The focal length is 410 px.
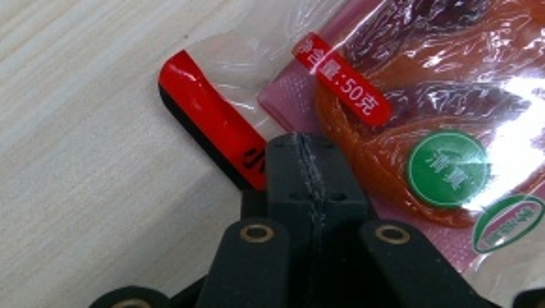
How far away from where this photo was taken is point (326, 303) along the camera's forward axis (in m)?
0.078

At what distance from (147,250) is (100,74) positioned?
0.054 meters

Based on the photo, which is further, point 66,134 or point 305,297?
point 66,134

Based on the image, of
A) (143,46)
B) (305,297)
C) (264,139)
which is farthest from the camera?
(143,46)

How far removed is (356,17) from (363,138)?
29 millimetres

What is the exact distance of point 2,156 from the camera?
0.113 m

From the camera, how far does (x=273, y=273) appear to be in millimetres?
61

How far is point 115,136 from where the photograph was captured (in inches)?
4.60

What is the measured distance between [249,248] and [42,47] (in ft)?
0.322

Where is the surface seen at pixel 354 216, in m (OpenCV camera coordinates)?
(0.015, 0.011, 0.075)

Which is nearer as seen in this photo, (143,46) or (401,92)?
(401,92)

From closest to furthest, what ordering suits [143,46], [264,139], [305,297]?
[305,297], [264,139], [143,46]

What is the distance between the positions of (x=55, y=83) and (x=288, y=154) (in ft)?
0.254

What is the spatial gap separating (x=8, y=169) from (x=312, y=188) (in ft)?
0.292

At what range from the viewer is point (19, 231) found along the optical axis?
10.9 centimetres

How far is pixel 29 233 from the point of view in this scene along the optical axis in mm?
109

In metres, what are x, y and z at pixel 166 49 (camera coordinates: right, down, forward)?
(-0.033, -0.032, 0.124)

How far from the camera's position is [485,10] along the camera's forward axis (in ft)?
0.291

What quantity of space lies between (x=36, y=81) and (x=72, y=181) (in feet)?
0.108

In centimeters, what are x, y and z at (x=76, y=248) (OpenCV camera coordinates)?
(-5.3, 2.6, 10.9)

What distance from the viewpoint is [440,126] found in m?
0.086

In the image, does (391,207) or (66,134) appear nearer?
(391,207)

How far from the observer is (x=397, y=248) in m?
0.066
